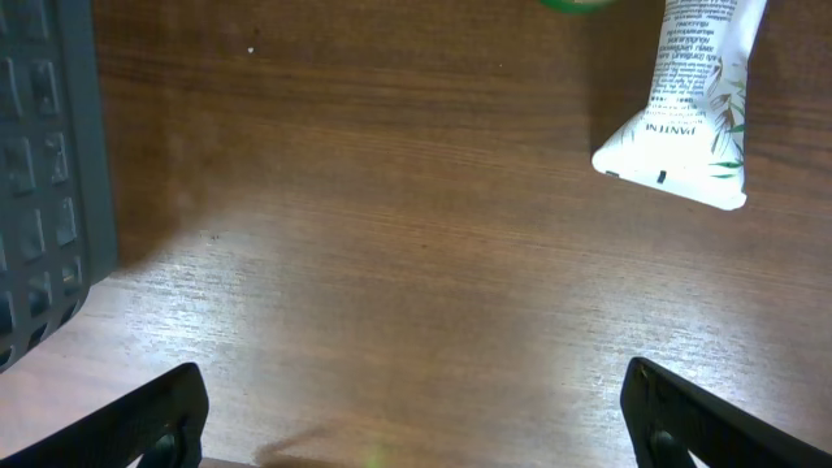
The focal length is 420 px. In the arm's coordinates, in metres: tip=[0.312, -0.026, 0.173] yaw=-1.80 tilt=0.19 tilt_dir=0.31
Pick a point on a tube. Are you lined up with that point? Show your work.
Tube: at (674, 150)
Spot straight below the gripper: (444, 204)
Error right in the image: about 0.114 m
Error up in the image: about 0.041 m
Image right, in the arm's axes = (cos(yaw), sin(yaw)) = (cos(-1.80), sin(-1.80)) = (-0.227, -0.974)
Image up, in the arm's axes = (-sin(yaw), cos(yaw)) = (0.974, -0.227)
Move = error right * image right + error up * image up = 0.114 * (-0.227, -0.974) + 0.041 * (0.974, -0.227) = (0.014, -0.120) m
New position = tip + move = (0.312, -0.026) + (0.014, -0.120) = (0.326, -0.146) m
Distance to move = sqrt(0.014^2 + (-0.120)^2) = 0.121 m
Lined up (within 0.02 m)? 0.121 >= 0.02, so no
